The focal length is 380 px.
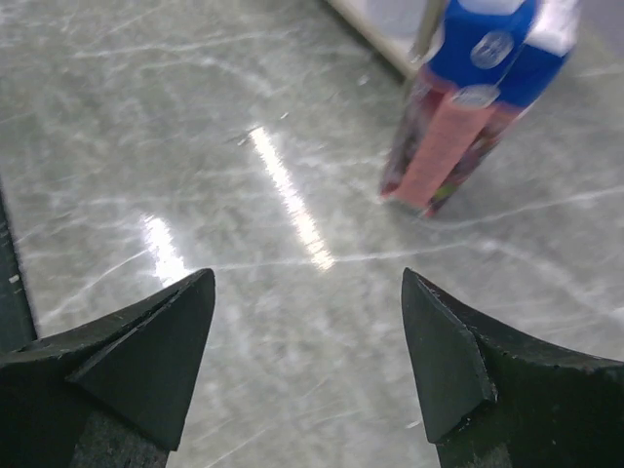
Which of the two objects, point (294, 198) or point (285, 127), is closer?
point (294, 198)

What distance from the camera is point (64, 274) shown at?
0.382 meters

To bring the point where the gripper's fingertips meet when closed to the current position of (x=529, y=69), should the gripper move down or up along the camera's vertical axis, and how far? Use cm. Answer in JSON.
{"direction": "up", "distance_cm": 10.2}

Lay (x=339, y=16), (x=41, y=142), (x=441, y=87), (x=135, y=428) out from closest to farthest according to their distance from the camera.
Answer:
(x=135, y=428), (x=441, y=87), (x=41, y=142), (x=339, y=16)

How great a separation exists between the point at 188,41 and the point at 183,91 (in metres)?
0.074

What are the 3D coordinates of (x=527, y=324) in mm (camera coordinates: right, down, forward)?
(199, 88, 363)

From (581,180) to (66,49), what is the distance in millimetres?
621

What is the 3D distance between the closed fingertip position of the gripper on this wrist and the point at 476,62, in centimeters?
15.2

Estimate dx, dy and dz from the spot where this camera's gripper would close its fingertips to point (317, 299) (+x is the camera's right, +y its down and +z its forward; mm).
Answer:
(4, 47, 223)

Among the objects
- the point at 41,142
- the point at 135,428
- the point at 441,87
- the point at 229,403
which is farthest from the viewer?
the point at 41,142

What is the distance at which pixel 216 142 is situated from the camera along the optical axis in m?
0.426

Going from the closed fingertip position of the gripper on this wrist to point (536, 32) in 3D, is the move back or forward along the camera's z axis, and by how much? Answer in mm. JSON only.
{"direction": "forward", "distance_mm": 34}

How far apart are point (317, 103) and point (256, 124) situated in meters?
0.073

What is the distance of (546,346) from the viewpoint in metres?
0.078

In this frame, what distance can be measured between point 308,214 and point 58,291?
0.261 meters

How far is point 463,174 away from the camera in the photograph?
303mm

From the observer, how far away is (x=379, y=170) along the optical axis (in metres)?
0.414

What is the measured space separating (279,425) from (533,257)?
0.294 meters

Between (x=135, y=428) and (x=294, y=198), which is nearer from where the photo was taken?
(x=135, y=428)

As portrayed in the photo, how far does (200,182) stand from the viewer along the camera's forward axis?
41.1cm

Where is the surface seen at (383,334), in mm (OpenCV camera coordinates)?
(61, 97, 362)

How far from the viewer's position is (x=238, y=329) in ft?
1.195

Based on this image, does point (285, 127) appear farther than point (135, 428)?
Yes

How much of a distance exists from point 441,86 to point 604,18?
0.391 metres

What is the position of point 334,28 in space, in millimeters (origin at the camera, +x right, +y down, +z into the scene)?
(20, -252, 473)

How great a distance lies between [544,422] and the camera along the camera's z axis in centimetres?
5.6

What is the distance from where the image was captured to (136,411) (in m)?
0.089
